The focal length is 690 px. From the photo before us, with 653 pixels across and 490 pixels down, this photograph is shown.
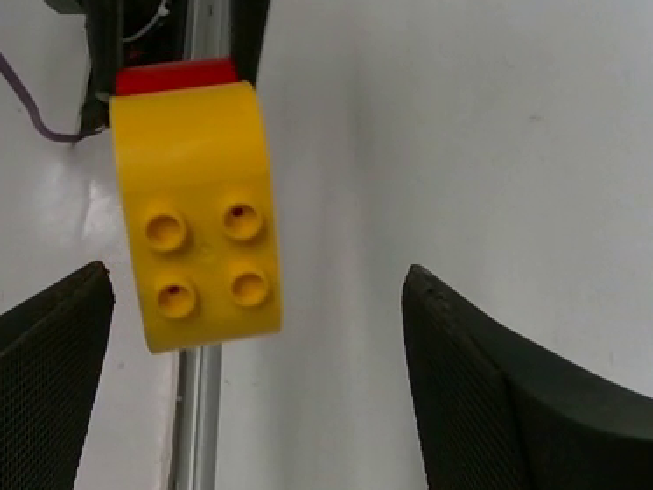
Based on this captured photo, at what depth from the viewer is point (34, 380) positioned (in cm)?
10.4

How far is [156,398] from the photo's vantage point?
43.8cm

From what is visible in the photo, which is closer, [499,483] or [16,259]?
[499,483]

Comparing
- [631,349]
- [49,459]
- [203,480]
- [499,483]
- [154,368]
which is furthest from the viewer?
[154,368]

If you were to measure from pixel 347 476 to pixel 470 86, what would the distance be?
23.4cm

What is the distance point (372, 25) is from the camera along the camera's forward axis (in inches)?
18.18

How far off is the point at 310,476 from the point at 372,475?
1.41 inches

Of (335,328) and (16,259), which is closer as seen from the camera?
(335,328)

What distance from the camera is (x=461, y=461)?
0.342ft

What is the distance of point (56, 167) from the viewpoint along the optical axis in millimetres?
561

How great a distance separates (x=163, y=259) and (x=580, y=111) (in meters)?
0.300

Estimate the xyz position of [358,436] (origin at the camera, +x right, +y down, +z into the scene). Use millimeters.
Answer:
(16, 102, 375)

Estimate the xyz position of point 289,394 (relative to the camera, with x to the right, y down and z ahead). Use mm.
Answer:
(-22, 86, 401)

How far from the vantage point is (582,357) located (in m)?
0.339

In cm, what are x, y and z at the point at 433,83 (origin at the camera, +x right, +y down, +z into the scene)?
(6.6, -10.1, 42.6)

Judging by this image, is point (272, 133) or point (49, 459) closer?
point (49, 459)

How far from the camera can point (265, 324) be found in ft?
0.510

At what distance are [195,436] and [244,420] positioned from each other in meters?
0.036

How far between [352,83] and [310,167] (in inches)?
2.51

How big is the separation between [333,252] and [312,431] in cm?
10.4

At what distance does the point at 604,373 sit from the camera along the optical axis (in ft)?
1.089

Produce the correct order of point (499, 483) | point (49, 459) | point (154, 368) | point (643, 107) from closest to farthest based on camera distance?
1. point (499, 483)
2. point (49, 459)
3. point (643, 107)
4. point (154, 368)

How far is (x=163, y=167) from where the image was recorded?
13.8 cm
